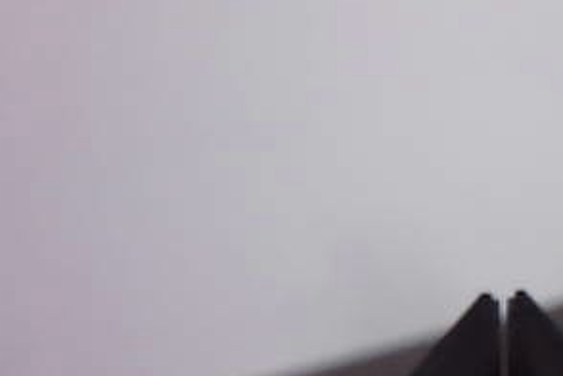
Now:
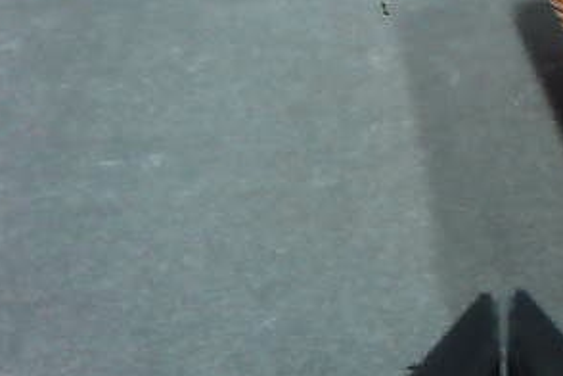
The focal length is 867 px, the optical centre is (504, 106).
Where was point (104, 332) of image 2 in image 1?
out of view
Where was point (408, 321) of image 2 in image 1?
out of view
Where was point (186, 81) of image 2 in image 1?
out of view
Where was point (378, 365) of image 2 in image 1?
out of view
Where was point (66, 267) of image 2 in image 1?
out of view
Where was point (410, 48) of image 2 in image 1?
out of view
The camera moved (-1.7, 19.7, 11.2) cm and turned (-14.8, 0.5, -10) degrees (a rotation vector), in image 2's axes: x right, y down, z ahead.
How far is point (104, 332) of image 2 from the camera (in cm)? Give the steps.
Same point in image 1: out of view, so can't triangulate
Depth ≈ 28.1 cm
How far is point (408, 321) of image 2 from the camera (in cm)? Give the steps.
Same point in image 1: out of view, so can't triangulate
Depth ≈ 28.5 cm
